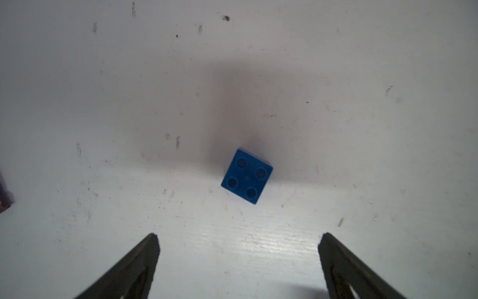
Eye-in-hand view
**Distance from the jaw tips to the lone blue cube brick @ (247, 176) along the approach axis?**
4.5 centimetres

